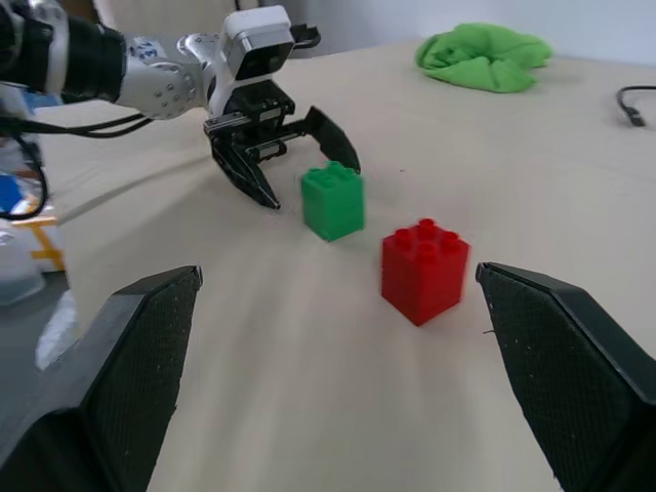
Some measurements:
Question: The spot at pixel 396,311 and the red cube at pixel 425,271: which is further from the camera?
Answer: The spot at pixel 396,311

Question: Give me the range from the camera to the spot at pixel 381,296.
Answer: Approx. 220 mm

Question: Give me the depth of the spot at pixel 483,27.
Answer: Approx. 577 mm

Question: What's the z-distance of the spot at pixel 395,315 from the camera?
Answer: Approx. 207 mm

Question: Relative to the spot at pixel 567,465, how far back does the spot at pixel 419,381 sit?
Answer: Approx. 104 mm

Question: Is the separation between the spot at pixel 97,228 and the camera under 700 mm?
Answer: Yes

